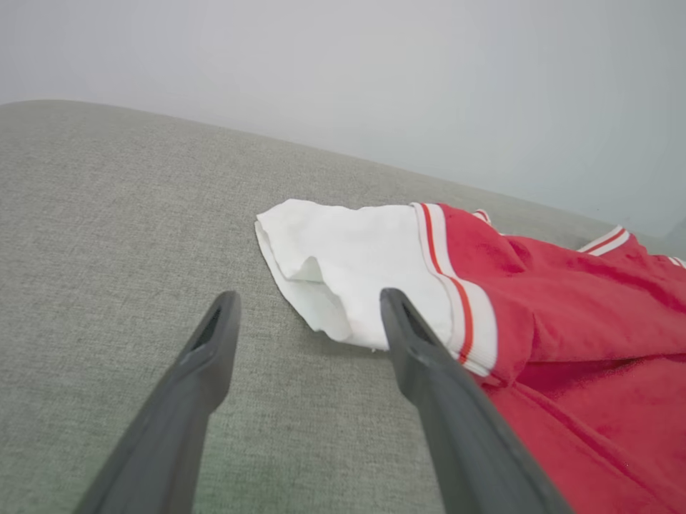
Q1. How much farther from the camera is the spot at pixel 250,425 than the spot at pixel 446,467 (mm)?
A1. 78 mm

Q2. How much farther from the camera is the spot at pixel 506,113 than the spot at pixel 62,439 (mm)?
A2. 396 mm

Q3. How much farther from the camera is the spot at pixel 431,36 than the spot at pixel 535,267 (mm)?
A3. 187 mm

Q4. Using depth, how far is the spot at pixel 250,425 from the spot at pixel 446,467 (mm)?
A4. 101 mm

Q5. how far away is the spot at pixel 36,164 from the camera in this shot
I need it in mm.
A5. 229 mm

Q6. The spot at pixel 431,36 and the spot at pixel 535,267: distance (mm)?
A6. 340 mm

